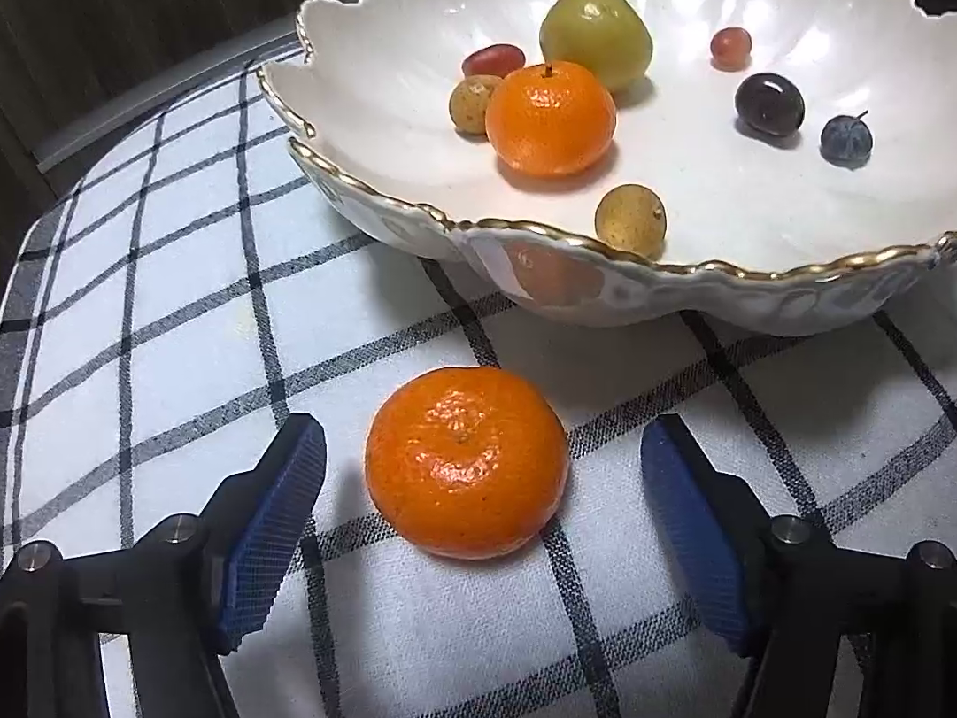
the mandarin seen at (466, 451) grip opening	1.7 inches
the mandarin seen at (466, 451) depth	4.1 inches
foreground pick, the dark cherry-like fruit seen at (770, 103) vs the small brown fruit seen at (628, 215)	the small brown fruit
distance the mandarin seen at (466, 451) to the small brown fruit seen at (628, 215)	3.3 inches
